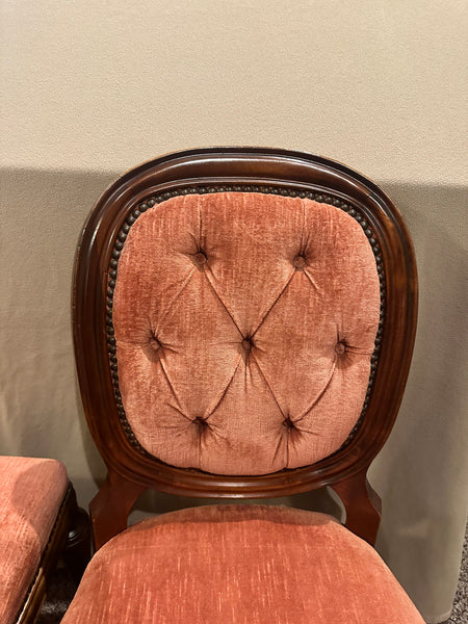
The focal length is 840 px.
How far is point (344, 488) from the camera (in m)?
1.168
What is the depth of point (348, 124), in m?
1.140
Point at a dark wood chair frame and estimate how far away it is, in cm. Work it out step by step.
Pixel: (104, 357)
Endpoints: (98, 547), (288, 151)
Size in pixels = sqrt((288 - 98)^2 + (547 - 151)^2) = 439 px
Physical size ≈ 55.7 cm
Depth = focal length * physical size / size in pixels = 840 * 55.7 / 439 = 106.6 cm
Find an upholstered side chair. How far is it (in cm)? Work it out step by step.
Pixel: (242, 385)
Endpoints: (234, 622), (247, 148)
Size in pixels = sqrt((247 - 234)^2 + (622 - 148)^2) = 474 px
Physical size ≈ 59.8 cm
Depth = focal length * physical size / size in pixels = 840 * 59.8 / 474 = 106.0 cm
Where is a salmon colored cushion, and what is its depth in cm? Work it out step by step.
Pixel: (244, 330)
Endpoints: (226, 473), (263, 195)
Size in pixels = sqrt((263 - 226)^2 + (473 - 195)^2) = 280 px
Physical size ≈ 35.4 cm
Depth = focal length * physical size / size in pixels = 840 * 35.4 / 280 = 106.2 cm
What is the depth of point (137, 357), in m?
1.062
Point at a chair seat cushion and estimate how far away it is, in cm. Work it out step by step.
Pixel: (240, 573)
Endpoints: (87, 570), (393, 576)
Size in pixels = sqrt((393 - 87)^2 + (576 - 570)^2) = 306 px
Physical size ≈ 38.4 cm
Depth = focal length * physical size / size in pixels = 840 * 38.4 / 306 = 105.4 cm
